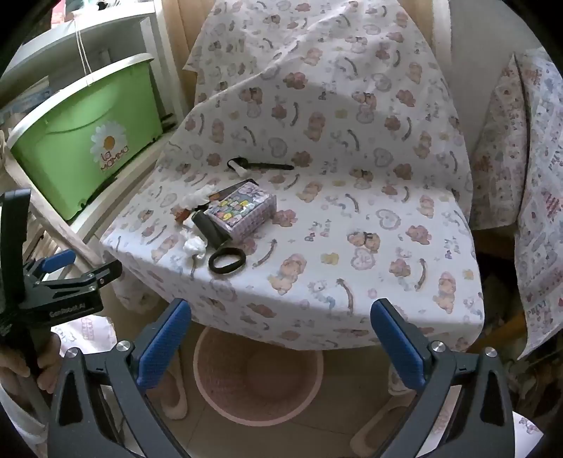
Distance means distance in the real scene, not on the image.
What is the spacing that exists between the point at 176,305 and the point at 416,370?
0.110m

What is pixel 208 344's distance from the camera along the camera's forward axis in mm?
390

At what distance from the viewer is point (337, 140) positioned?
297mm

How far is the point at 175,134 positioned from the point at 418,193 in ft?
1.449

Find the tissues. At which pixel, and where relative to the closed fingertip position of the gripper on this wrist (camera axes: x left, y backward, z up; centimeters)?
[195,247], offset (9.7, -10.1, 2.6)

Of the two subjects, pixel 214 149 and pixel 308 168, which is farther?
pixel 214 149

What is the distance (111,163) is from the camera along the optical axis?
393 mm

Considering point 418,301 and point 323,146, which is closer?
point 418,301

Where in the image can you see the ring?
[227, 261]

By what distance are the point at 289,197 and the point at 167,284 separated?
0.215m

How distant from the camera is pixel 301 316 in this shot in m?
0.203

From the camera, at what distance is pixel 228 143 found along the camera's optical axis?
35.3cm

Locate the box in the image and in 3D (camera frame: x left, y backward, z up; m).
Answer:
(241, 208), at (0.046, -0.244, 0.033)

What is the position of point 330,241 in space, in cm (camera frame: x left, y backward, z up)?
(-5.4, -23.5, -0.4)

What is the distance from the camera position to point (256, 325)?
0.267 metres

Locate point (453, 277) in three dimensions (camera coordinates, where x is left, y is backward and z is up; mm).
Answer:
(-188, -178, -44)

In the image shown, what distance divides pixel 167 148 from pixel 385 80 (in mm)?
422

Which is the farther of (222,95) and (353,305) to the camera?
(222,95)

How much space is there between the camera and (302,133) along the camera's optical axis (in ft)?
1.001

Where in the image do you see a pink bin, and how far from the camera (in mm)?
(259,373), 494 mm

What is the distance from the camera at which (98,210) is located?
13.63 inches
